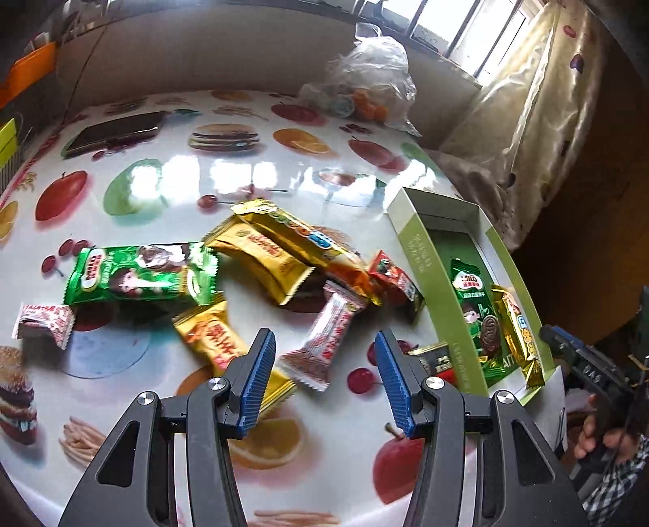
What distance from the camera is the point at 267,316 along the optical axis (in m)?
0.165

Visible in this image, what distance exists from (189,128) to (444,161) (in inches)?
23.97

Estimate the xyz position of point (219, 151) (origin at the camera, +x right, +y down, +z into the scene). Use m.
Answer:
(-0.120, -0.141, 0.249)

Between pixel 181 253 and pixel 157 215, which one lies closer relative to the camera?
pixel 181 253

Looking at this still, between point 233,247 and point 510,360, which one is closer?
point 233,247

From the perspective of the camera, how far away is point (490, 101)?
0.467 metres

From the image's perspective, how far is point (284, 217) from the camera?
0.189m

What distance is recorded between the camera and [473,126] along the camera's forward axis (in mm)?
539

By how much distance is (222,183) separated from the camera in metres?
0.221

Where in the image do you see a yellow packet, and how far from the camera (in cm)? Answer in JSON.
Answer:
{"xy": [517, 328], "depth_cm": 20.1}

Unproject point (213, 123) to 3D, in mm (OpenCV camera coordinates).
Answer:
(-155, -212, 283)

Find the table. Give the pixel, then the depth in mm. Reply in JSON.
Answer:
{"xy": [243, 170], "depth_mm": 240}

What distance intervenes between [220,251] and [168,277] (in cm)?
4.4

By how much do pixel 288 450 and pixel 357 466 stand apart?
0.047 metres

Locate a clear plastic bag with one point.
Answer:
[369, 77]

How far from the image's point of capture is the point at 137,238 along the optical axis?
0.162m

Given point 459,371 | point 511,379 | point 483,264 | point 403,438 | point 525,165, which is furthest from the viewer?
point 525,165

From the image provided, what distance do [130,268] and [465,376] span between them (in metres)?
0.262

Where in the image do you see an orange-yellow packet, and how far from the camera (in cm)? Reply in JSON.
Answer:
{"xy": [215, 341], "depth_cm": 12.7}

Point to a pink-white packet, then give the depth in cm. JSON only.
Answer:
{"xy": [329, 341], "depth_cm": 14.8}

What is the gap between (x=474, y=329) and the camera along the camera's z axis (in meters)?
0.194

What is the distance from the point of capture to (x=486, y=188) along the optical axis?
1.773 feet

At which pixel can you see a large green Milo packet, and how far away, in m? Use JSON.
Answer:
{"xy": [142, 276], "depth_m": 0.136}
